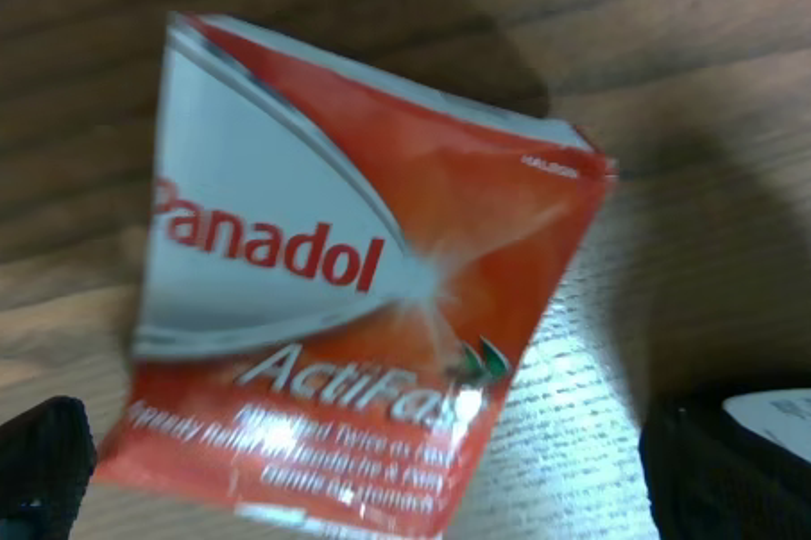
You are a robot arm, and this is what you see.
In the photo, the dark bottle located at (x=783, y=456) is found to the right of the gripper.
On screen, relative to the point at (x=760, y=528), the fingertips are higher.
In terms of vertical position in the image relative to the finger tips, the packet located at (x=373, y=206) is further up.
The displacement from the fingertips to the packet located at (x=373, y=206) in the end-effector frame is 0.4 centimeters to the right, 3.6 centimeters up and 0.8 centimeters forward.
